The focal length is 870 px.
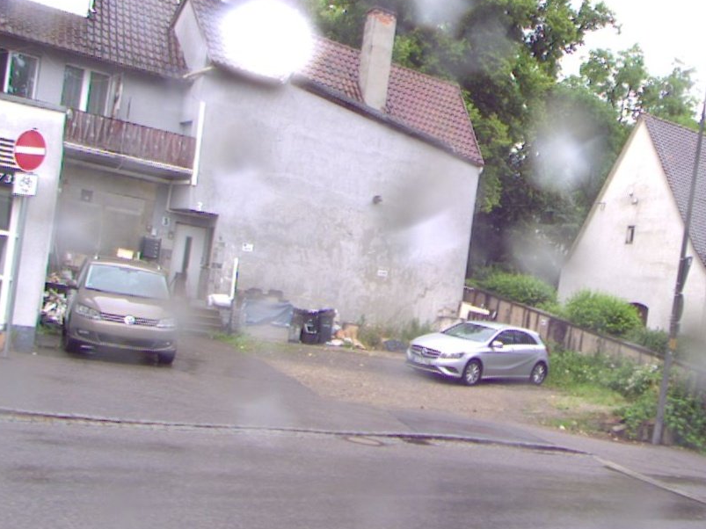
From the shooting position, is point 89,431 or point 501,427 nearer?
point 89,431

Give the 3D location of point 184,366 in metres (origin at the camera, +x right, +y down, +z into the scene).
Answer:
(-3.03, 1.83, 16.45)

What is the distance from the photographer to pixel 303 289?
2689cm

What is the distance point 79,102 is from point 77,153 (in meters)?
1.94

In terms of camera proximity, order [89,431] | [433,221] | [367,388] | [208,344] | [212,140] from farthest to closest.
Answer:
[433,221]
[212,140]
[208,344]
[367,388]
[89,431]

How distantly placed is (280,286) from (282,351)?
462cm

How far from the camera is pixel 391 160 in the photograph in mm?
27852

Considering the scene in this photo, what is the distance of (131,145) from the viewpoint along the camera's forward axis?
25.0 m

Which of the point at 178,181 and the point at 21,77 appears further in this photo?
the point at 21,77

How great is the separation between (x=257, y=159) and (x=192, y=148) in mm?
1824

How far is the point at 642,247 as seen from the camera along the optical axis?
1285 inches

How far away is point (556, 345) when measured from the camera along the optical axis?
24671mm

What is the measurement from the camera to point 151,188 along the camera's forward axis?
26405 millimetres

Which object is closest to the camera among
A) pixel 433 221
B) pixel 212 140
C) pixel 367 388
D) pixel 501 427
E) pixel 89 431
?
pixel 89 431

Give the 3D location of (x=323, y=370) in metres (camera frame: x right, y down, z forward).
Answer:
(-0.62, 2.24, 19.18)

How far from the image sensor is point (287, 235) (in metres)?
26.7

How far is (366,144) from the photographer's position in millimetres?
27566

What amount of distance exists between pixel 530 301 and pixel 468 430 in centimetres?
1496

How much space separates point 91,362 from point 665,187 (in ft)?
77.3

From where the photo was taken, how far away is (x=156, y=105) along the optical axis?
26.4 meters

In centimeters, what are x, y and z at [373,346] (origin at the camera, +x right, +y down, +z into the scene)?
(68, 246, 2687)

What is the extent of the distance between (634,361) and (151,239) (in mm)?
14210

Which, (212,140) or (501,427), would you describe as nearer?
(501,427)
